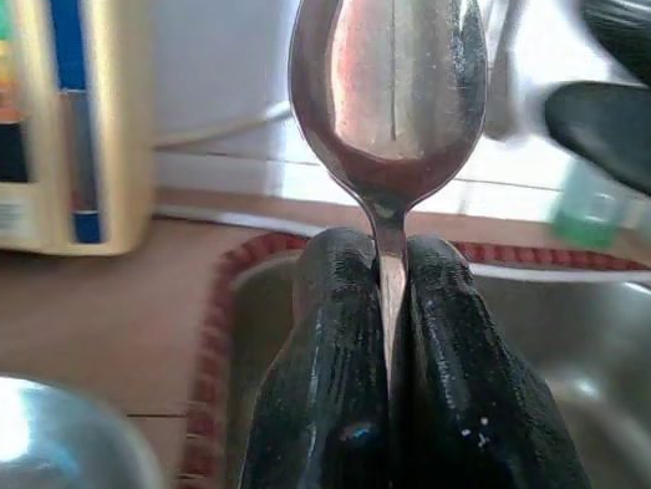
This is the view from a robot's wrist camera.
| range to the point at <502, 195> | 20.1 inches |
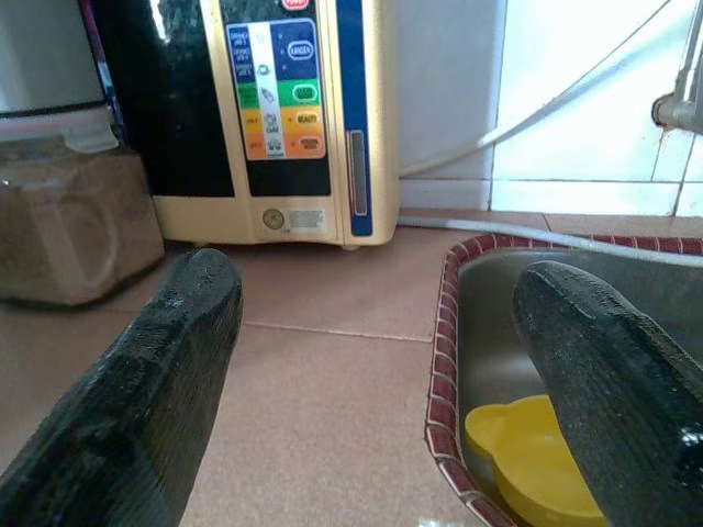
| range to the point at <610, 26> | 16.5 inches |
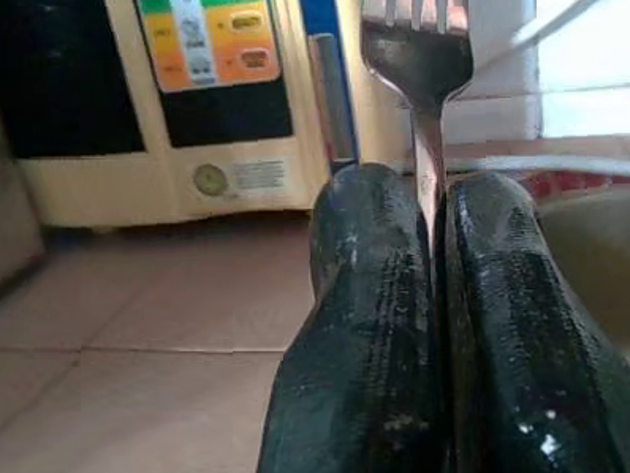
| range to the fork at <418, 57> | 5.0 inches |
